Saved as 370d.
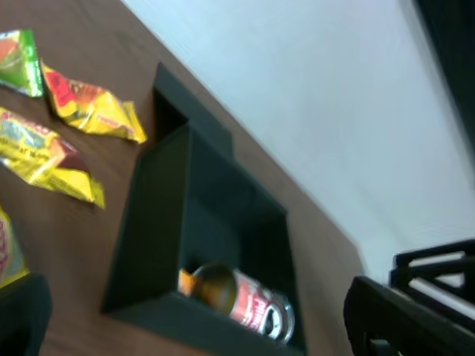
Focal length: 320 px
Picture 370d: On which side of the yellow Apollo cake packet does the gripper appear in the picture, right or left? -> Right
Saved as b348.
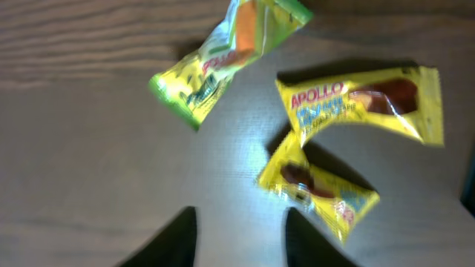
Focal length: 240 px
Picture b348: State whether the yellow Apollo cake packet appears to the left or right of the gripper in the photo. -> Right
